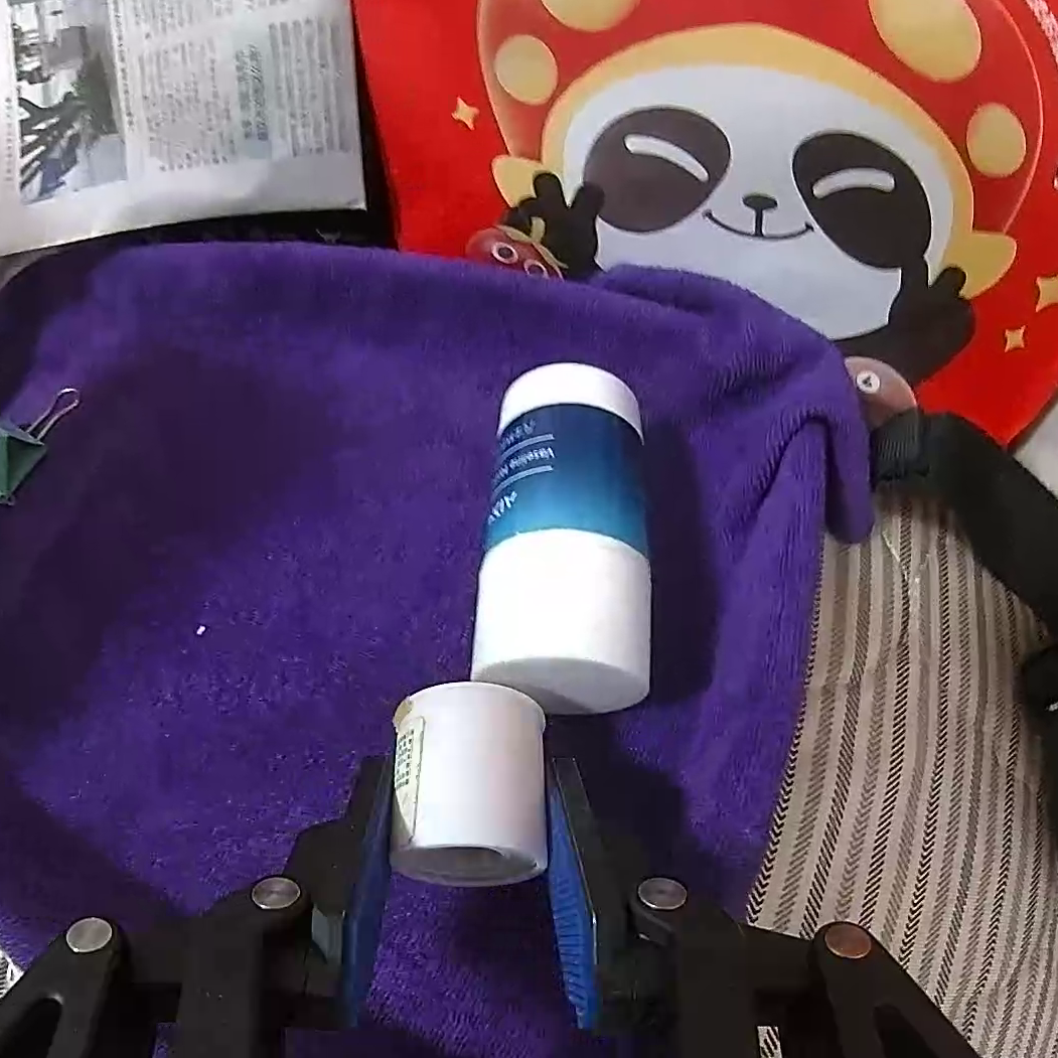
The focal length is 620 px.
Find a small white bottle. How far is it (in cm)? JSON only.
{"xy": [472, 790], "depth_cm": 9.6}
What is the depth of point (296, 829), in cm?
12.6
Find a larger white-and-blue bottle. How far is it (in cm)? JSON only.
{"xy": [568, 539], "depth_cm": 11.3}
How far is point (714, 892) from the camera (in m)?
0.091
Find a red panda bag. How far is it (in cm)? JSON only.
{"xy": [759, 136], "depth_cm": 10.2}
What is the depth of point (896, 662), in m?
0.138
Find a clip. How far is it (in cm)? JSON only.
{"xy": [4, 448], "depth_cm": 16.6}
